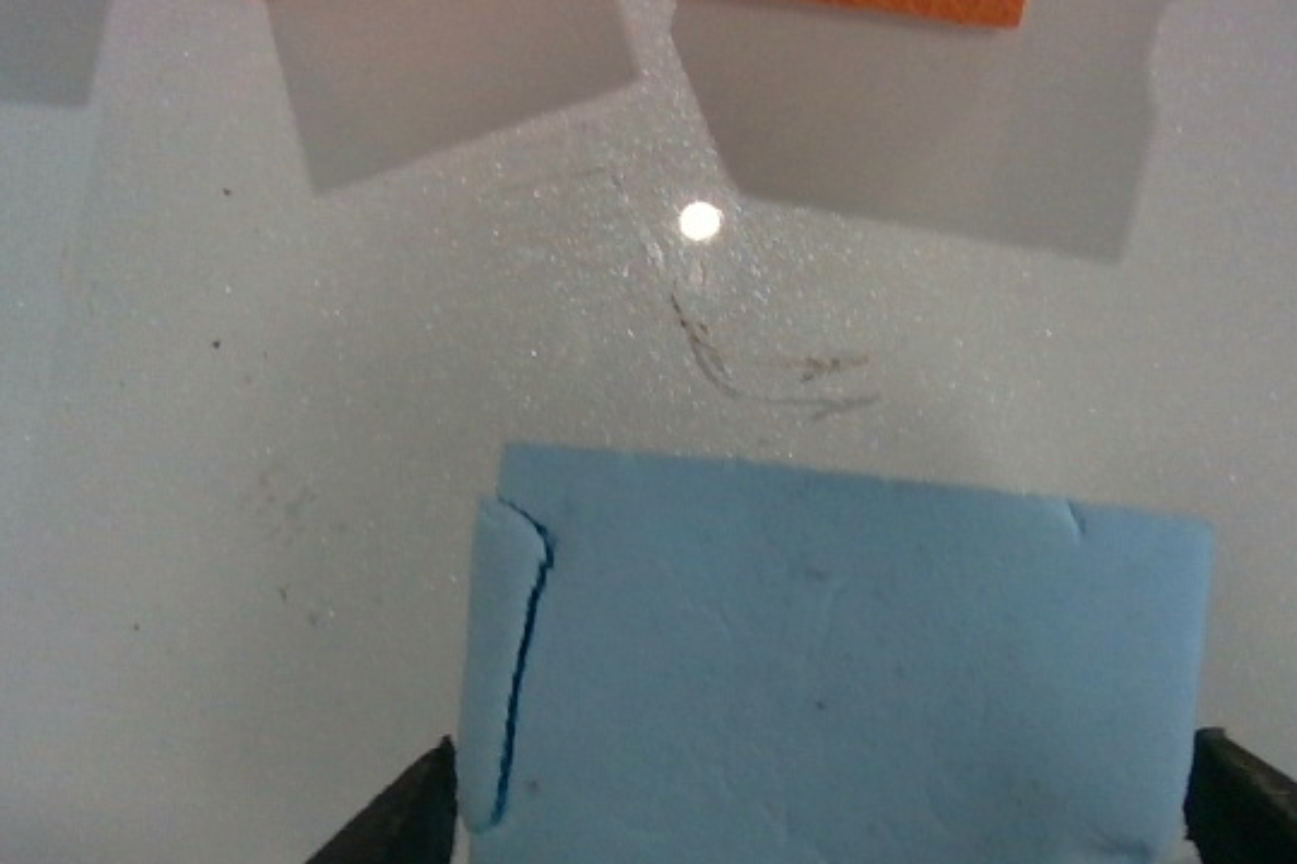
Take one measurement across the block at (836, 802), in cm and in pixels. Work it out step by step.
Physical span ≈ 5.9 cm
Opposite edges: (457, 776), (1177, 827)
Span in the image = √((1177 − 457)² + (827 − 776)²) = 722 px
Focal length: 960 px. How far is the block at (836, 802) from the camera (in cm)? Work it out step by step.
Depth = focal length × physical span ÷ span in the image = 960 × 5.9 ÷ 722 = 7.8 cm
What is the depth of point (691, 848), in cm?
7.7
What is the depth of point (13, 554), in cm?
16.6
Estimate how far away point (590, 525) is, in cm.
8.2
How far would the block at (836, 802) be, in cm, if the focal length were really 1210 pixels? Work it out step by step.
Depth = focal length × physical span ÷ span in the image = 1210 × 5.9 ÷ 722 = 9.9 cm
